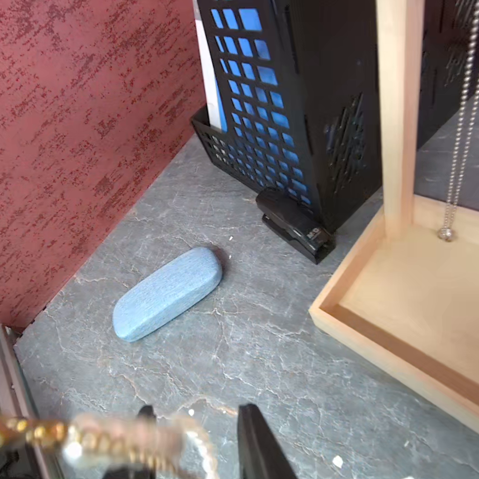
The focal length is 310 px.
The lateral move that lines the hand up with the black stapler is 10.3cm to the right.
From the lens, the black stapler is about 35.3cm away.
